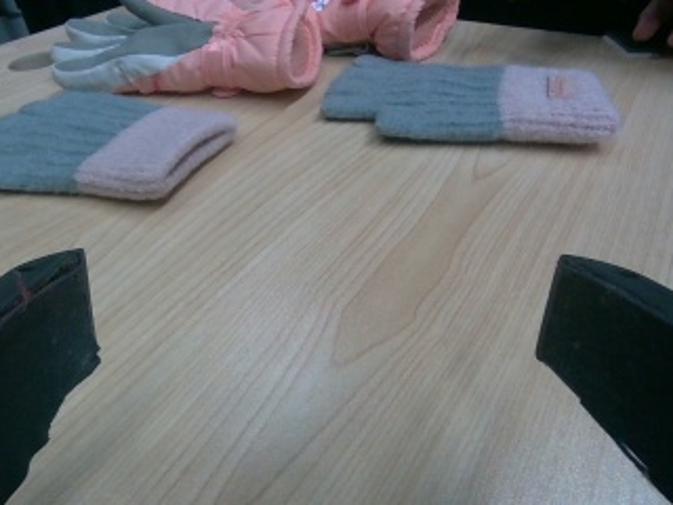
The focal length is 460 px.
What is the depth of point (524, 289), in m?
0.17
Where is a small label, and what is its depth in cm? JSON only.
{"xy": [560, 87], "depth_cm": 25.6}
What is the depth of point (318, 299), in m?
0.17
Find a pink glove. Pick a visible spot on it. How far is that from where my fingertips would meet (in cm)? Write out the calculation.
Where the fingertips would meet: pixel (312, 283), depth ≈ 11.4 cm
Pink glove: pixel (404, 26), depth ≈ 30.1 cm
Ahead = object depth - fingertip depth = 30.1 - 11.4 = 18.7 cm
Right of the fingertips ≈ 7.7 cm
Down from the fingertips ≈ -15.8 cm
Distance = sqrt(ahead^2 + right^2 + down^2) = sqrt(18.7^2 + 7.7^2 + (-15.8)^2) = 25.7 cm
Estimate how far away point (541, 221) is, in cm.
19.3
